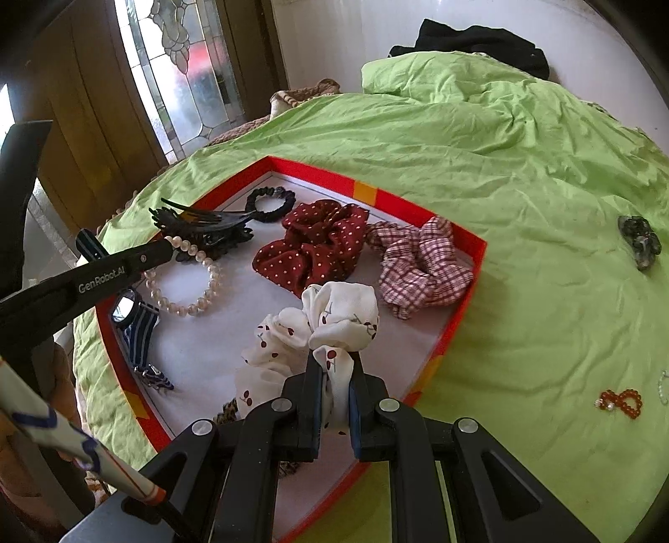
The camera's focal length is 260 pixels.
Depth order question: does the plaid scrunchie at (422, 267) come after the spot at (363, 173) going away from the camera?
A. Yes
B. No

B. No

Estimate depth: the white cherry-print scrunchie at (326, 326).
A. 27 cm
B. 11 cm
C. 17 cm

B. 11 cm

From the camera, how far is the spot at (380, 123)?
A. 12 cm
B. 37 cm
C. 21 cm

B. 37 cm

